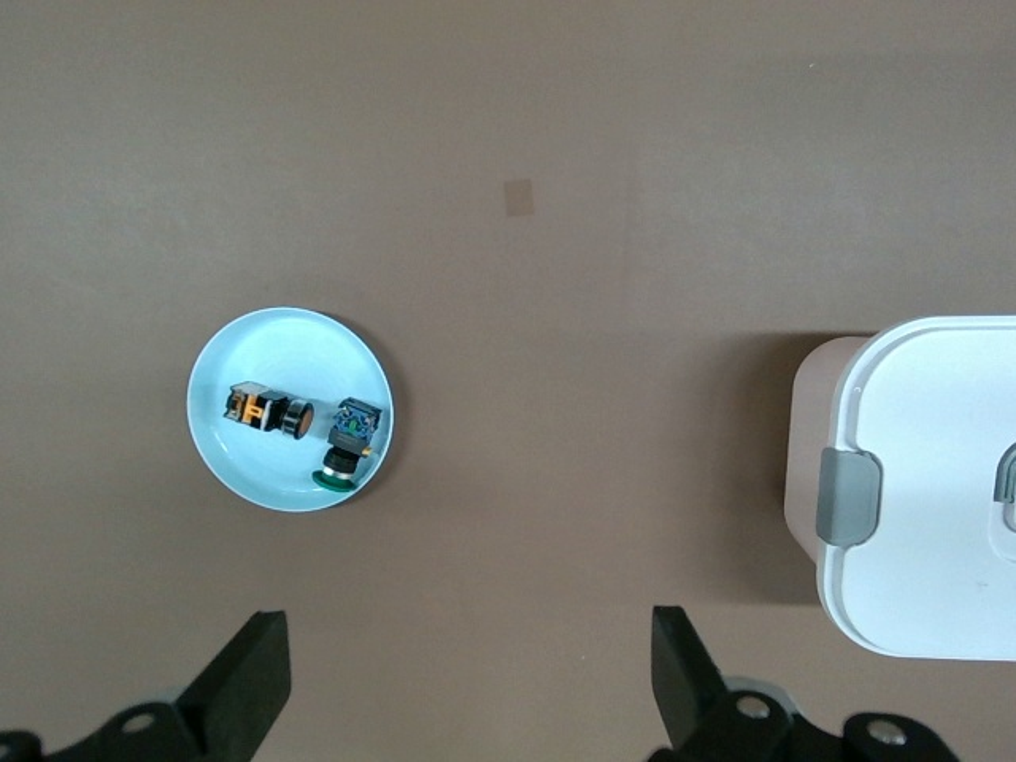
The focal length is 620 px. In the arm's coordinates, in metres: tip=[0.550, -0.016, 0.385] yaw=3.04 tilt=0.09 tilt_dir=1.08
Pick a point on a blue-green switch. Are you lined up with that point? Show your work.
Blue-green switch: at (350, 437)
Spot straight below the gripper: (516, 382)
Gap right in the image ≈ -0.144 m
Gap up in the image ≈ -0.041 m
Image right, in the arm's axes = (cos(yaw), sin(yaw)) = (cos(3.04), sin(3.04)) = (-0.995, 0.101)
Image up, in the arm's axes = (-sin(yaw), cos(yaw)) = (-0.101, -0.995)
Move = gap right × image right + gap up × image up = -0.144 × (-0.995, 0.101) + (-0.041) × (-0.101, -0.995) = (0.147, 0.026) m
New position = tip + move = (0.550, -0.016) + (0.147, 0.026) = (0.697, 0.010) m
Length of the move = √(0.147² + 0.026²) = 0.149 m
Lined up (within 0.02 m)? 0.149 ≥ 0.02, so no
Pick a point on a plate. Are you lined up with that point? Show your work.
Plate: at (273, 354)
Spot straight below the gripper: (516, 382)
Gap right in the image ≈ -0.217 m
Gap up in the image ≈ 0.030 m
Image right, in the arm's axes = (cos(yaw), sin(yaw)) = (cos(3.04), sin(3.04)) = (-0.995, 0.101)
Image up, in the arm's axes = (-sin(yaw), cos(yaw)) = (-0.101, -0.995)
Move = gap right × image right + gap up × image up = -0.217 × (-0.995, 0.101) + 0.030 × (-0.101, -0.995) = (0.213, -0.052) m
New position = tip + move = (0.550, -0.016) + (0.213, -0.052) = (0.763, -0.068) m
Length of the move = √(0.213² + (-0.052)²) = 0.219 m
Lined up (within 0.02 m)? 0.219 ≥ 0.02, so no
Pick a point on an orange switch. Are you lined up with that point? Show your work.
Orange switch: at (259, 411)
Spot straight below the gripper: (516, 382)
Gap right in the image ≈ -0.219 m
Gap up in the image ≈ -0.015 m
Image right, in the arm's axes = (cos(yaw), sin(yaw)) = (cos(3.04), sin(3.04)) = (-0.995, 0.101)
Image up, in the arm's axes = (-sin(yaw), cos(yaw)) = (-0.101, -0.995)
Move = gap right × image right + gap up × image up = -0.219 × (-0.995, 0.101) + (-0.015) × (-0.101, -0.995) = (0.219, -0.007) m
New position = tip + move = (0.550, -0.016) + (0.219, -0.007) = (0.769, -0.023) m
Length of the move = √(0.219² + (-0.007)²) = 0.219 m
Lined up (within 0.02 m)? 0.219 ≥ 0.02, so no
